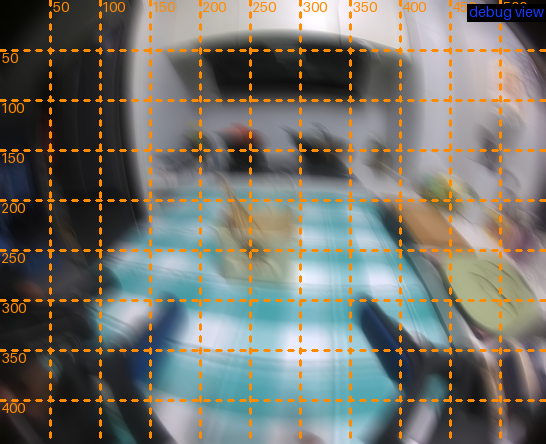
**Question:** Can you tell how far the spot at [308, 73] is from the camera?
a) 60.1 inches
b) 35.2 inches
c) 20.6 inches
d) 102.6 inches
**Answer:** b)

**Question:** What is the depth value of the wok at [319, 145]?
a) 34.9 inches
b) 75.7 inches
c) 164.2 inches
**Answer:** a)

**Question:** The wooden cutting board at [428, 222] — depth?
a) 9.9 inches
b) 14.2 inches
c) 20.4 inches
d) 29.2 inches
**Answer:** c)

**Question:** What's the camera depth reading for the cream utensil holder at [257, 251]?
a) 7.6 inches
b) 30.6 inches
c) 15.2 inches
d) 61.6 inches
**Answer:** c)

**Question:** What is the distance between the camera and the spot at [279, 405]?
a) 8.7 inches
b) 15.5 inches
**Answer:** a)

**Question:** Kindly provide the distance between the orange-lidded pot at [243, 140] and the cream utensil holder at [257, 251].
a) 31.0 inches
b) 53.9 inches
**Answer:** a)

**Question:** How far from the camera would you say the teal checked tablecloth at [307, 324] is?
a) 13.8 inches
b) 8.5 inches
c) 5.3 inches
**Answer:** a)

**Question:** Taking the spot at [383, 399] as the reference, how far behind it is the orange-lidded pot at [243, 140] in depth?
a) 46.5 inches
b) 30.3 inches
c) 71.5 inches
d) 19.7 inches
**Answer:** b)

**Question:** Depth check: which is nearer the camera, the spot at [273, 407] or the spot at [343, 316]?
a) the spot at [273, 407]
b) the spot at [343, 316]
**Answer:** a)

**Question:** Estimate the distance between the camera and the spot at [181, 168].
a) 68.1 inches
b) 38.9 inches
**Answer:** b)

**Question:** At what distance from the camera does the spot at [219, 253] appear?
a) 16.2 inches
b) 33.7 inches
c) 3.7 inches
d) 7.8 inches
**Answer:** a)

